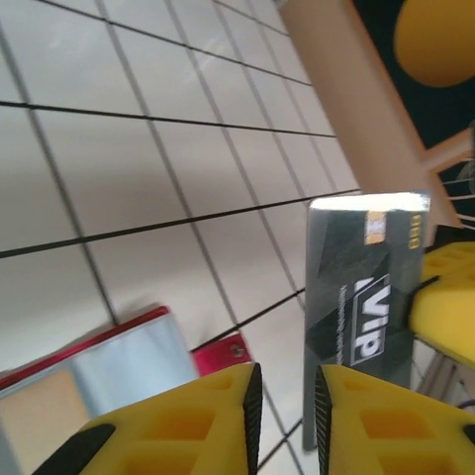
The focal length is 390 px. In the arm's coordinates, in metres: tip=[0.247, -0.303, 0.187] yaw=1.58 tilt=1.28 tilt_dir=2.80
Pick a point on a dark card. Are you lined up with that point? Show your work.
Dark card: pixel (364, 317)
Going straight down, the gripper lands at: (20, 455)
Gap right in the image ≈ 0.036 m
Gap up in the image ≈ 0.031 m
Image right, in the arm's axes = (cos(yaw), sin(yaw)) = (cos(1.58), sin(1.58)) = (-0.009, 1.000)
Image up, in the arm's axes = (-sin(yaw), cos(yaw)) = (-1.000, -0.009)
Move = gap right × image right + gap up × image up = 0.036 × (-0.009, 1.000) + 0.031 × (-1.000, -0.009) = (-0.031, 0.036) m
Goal = tip + move = (0.247, -0.303) + (-0.031, 0.036) = (0.216, -0.267) m
Length of the move = √((-0.031)² + 0.036²) = 0.048 m
Lined up (within 0.02 m)? 0.048 ≥ 0.02, so no
